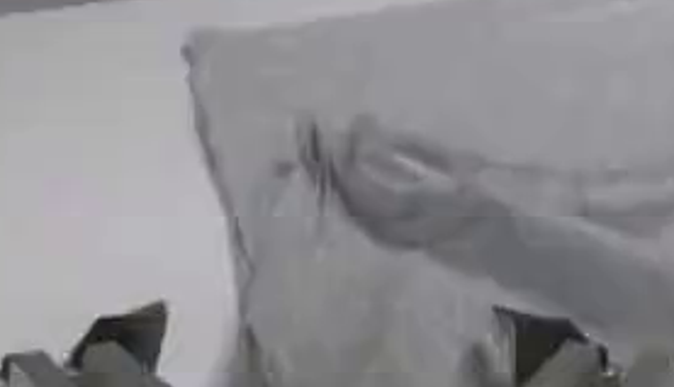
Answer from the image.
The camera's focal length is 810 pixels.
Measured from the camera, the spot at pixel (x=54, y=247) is 30.8 centimetres away.
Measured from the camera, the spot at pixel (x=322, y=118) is 37.6 centimetres away.
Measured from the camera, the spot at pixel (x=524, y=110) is 37.2 centimetres away.
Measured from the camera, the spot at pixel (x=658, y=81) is 38.8 centimetres away.
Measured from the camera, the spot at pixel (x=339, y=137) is 34.9 centimetres away.
